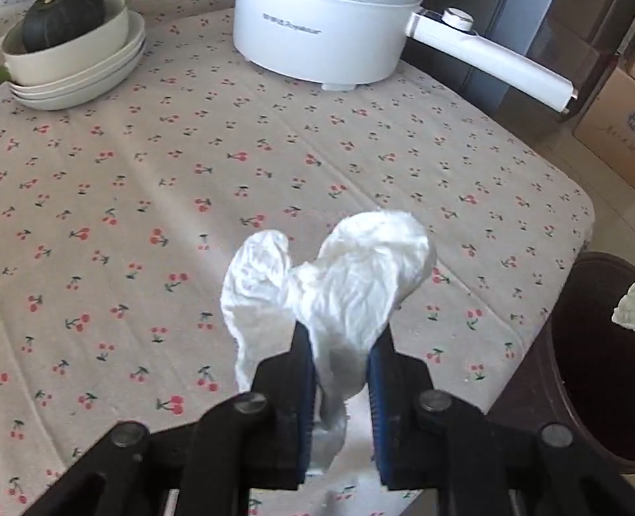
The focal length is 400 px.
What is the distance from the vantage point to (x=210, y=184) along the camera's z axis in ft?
1.023

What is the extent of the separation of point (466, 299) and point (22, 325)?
323 millimetres

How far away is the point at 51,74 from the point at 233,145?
205 millimetres

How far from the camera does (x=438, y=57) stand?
1.946 feet

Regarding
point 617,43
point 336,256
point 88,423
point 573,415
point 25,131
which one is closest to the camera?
point 336,256

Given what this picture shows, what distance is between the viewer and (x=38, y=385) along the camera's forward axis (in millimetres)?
205

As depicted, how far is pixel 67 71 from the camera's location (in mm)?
302

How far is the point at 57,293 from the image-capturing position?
0.242 meters

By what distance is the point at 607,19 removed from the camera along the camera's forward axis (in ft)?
2.030

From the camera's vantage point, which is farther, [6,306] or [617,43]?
[617,43]

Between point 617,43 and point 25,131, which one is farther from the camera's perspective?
point 617,43

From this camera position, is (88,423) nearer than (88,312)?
Yes

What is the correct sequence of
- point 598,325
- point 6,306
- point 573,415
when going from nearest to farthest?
point 6,306 < point 573,415 < point 598,325

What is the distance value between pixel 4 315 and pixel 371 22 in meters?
0.422

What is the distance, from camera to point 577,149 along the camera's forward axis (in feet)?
3.414

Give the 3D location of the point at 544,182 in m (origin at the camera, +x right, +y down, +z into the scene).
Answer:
(0.257, -0.083, 0.398)

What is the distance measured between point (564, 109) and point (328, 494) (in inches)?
17.44

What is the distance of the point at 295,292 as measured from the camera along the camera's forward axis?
11.6 centimetres

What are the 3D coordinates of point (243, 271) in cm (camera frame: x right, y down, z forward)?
(-2.4, 0.4, 12.9)

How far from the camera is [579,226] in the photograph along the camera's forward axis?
36.5 cm

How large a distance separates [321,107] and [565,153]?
95.9 centimetres

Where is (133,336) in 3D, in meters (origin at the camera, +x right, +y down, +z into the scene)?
(-0.120, 0.053, 0.240)

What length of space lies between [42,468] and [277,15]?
435 millimetres
